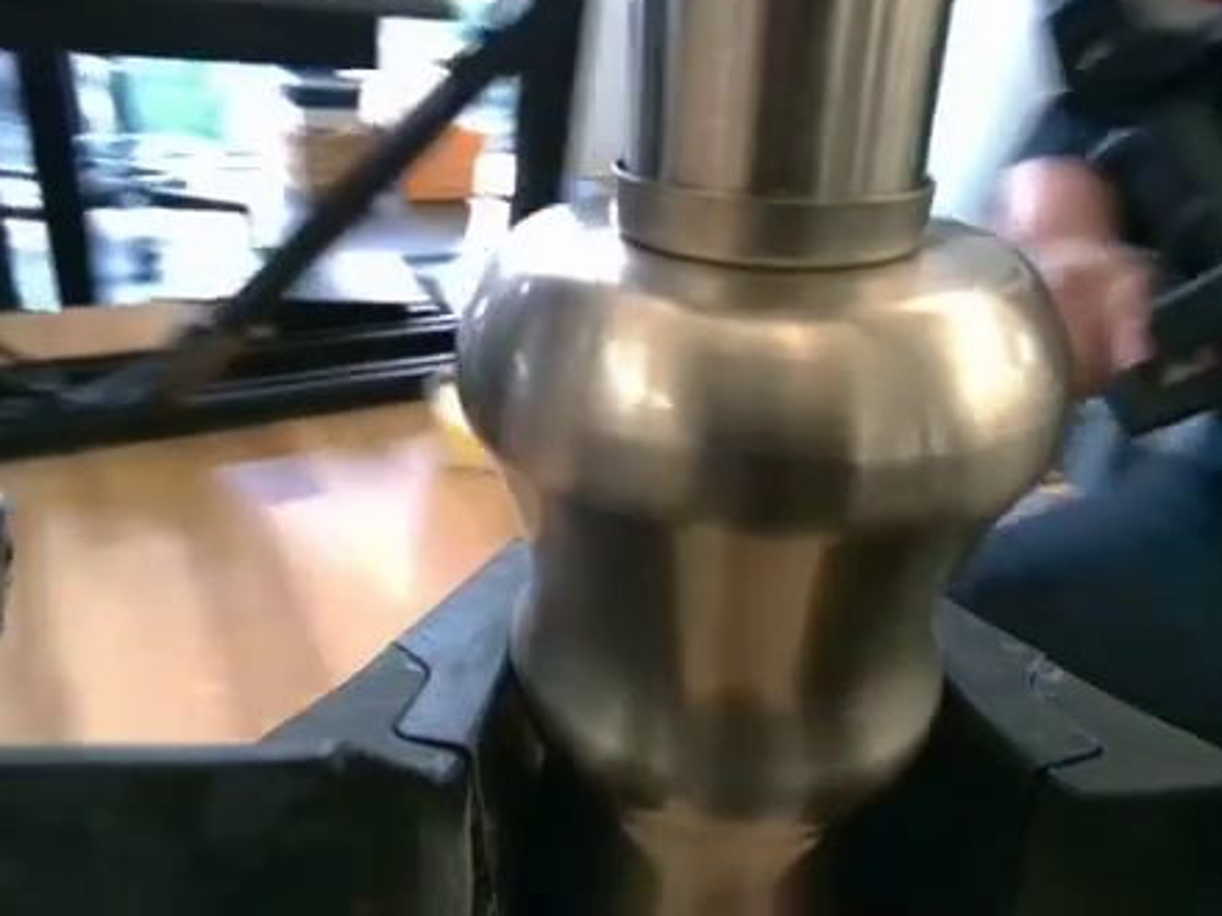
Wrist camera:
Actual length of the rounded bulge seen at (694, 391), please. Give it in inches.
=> Roughly 1.6 inches.
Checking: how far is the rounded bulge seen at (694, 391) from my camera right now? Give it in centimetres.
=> It's about 5.5 centimetres away.
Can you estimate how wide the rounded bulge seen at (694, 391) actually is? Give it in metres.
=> 0.016 metres wide.
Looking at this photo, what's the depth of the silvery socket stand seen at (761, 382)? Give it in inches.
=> It's 2.1 inches away.
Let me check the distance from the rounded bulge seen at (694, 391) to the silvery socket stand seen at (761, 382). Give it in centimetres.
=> Estimated: 0.4 centimetres.
